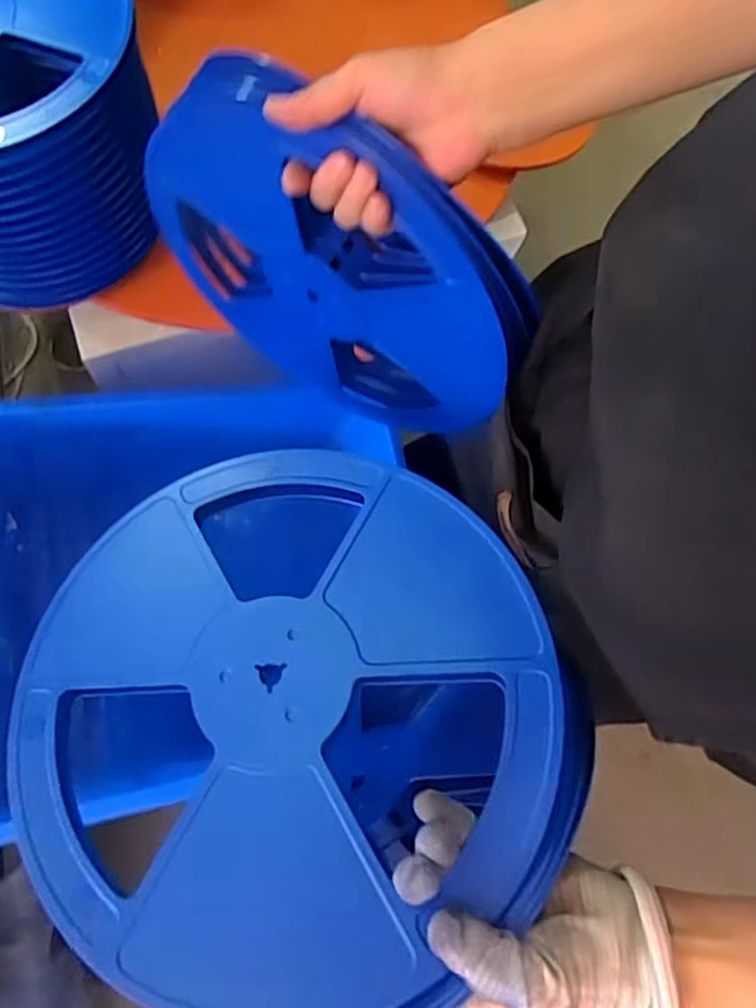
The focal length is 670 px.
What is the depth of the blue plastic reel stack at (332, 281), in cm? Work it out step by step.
Edges: (161, 120), (510, 382)
Actual span ≈ 35.1 cm
Span in the image = √((510 - 161)² + (382 - 120)²) = 436 px
Depth = focal length × actual span / span in the image = 670 × 35.1 / 436 = 53.9 cm
